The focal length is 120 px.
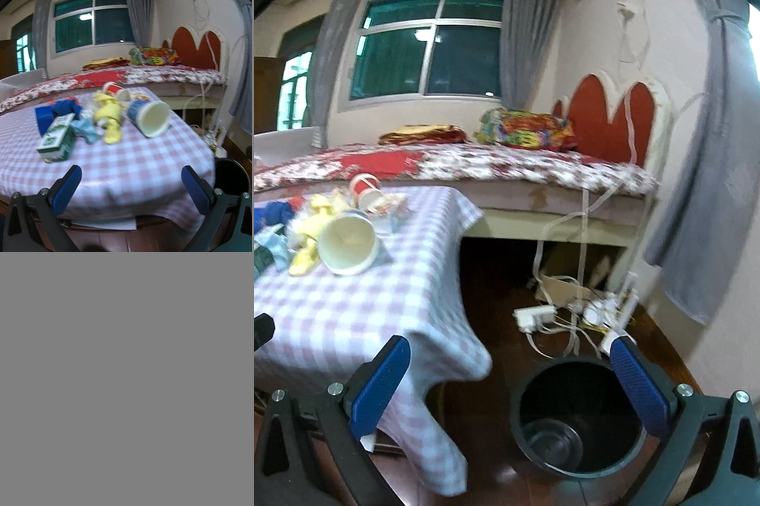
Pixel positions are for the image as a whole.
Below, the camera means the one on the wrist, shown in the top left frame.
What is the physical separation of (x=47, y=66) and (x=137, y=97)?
93.78 inches

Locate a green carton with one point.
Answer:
(58, 138)

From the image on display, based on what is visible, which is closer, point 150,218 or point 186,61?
point 150,218

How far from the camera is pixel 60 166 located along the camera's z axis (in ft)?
0.603

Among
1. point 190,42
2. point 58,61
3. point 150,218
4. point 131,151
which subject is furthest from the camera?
point 58,61

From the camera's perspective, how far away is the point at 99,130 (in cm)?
27.6

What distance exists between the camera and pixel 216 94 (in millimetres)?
725

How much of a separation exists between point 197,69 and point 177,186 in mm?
961

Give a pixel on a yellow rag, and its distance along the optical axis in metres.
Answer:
(110,120), 0.254 metres

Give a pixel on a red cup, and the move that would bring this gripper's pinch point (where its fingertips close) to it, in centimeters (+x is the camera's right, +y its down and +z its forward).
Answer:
[117, 90], offset (-3.2, -15.6, 25.1)

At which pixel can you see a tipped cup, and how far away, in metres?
[149, 118], 0.221 metres

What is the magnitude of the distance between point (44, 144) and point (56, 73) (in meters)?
2.321

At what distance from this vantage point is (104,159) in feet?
0.630

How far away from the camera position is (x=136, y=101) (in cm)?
25.8

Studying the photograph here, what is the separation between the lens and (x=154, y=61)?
1.264 metres

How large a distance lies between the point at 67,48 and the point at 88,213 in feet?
8.280

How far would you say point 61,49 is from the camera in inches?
66.88

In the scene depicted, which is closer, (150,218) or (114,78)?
(150,218)

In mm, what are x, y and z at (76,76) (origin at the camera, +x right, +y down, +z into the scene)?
(-310, -312, 656)

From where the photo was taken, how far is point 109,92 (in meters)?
0.397

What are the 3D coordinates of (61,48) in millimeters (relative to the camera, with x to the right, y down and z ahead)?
(-1271, -1537, 1688)

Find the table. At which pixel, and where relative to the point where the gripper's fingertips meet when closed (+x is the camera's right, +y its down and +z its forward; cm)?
[137,155], offset (1.6, 0.7, 6.6)
